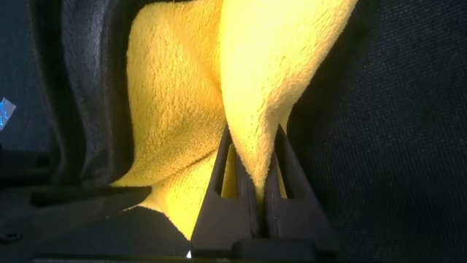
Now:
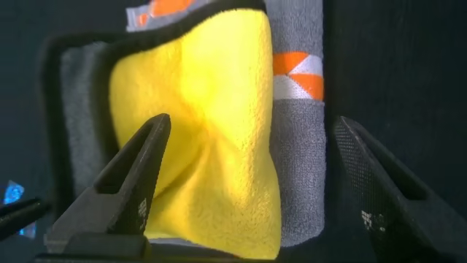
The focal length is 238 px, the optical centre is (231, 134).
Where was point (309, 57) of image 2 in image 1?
out of view
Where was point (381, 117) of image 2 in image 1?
out of view
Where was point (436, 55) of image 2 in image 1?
out of view
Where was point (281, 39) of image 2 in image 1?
out of view
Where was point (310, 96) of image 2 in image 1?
out of view
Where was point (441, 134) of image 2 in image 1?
out of view
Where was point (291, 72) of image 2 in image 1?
out of view
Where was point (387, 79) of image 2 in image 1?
out of view
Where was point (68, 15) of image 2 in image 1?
out of view
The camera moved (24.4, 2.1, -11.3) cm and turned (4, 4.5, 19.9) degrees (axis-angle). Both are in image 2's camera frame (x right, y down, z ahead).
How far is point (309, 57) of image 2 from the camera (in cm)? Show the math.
Same point in image 1: out of view, so can't triangulate
Depth by eye ≈ 15.8 cm
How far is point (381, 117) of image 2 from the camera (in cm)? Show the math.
Same point in image 1: out of view, so can't triangulate
Depth by eye ≈ 18.5 cm
